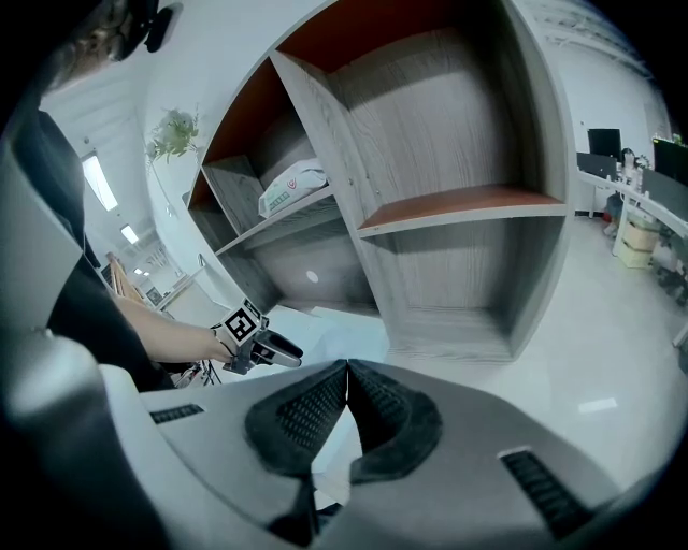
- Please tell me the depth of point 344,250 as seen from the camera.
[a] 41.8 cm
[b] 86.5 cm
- a
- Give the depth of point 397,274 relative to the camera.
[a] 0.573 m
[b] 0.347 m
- b
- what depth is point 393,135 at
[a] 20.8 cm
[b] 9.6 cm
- a
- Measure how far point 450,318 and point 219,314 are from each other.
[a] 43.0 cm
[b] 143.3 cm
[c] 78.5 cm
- b
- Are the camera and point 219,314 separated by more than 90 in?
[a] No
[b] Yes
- a
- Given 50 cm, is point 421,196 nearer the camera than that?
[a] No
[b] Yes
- b
